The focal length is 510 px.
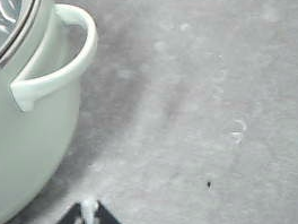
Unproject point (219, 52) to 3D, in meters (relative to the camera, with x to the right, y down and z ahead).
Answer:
(0.060, -0.051, 0.451)

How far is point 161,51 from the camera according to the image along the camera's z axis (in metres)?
0.458

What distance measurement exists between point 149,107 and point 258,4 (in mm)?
153

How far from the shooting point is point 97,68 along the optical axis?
1.485ft

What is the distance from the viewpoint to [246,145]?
0.386 meters

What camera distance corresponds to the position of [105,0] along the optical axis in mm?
512

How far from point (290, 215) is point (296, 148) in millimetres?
55

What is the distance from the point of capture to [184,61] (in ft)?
1.468

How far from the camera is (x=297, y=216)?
0.347 metres

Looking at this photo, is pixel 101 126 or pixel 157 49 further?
pixel 157 49

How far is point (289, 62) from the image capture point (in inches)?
17.12

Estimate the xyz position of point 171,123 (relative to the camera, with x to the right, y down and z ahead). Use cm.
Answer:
(1.7, 0.9, 40.5)

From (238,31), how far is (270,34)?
1.05 inches

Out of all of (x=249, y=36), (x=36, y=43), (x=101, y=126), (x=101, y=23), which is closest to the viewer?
(x=36, y=43)

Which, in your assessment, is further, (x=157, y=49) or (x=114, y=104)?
(x=157, y=49)

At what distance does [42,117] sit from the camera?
0.317 metres

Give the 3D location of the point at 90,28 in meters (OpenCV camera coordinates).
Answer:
(-0.034, -0.049, 0.301)

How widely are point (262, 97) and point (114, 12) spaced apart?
0.172 m

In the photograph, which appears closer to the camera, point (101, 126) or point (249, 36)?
point (101, 126)

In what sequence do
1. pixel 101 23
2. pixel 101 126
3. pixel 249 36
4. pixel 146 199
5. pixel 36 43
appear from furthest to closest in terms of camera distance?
pixel 101 23 → pixel 249 36 → pixel 101 126 → pixel 146 199 → pixel 36 43

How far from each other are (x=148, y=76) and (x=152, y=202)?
0.123 m

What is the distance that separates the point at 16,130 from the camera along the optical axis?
298mm

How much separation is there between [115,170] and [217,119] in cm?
8.9
